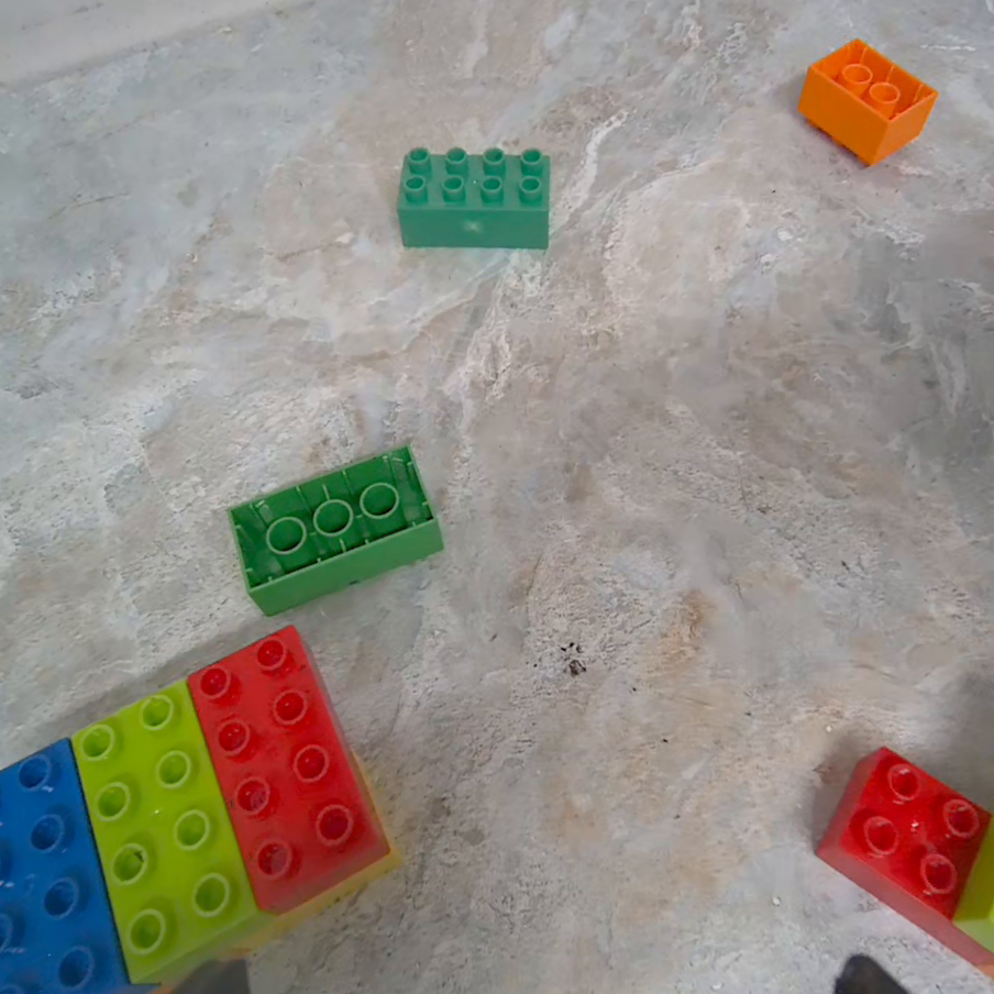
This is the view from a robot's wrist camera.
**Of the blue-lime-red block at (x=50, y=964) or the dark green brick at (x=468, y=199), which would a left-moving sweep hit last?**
The blue-lime-red block.

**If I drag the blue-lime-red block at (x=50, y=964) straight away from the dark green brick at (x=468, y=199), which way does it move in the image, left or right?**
Left.

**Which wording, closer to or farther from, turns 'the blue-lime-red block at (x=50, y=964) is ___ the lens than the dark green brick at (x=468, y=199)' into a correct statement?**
Closer to.

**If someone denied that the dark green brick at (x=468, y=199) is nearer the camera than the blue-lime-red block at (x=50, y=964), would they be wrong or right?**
Right.

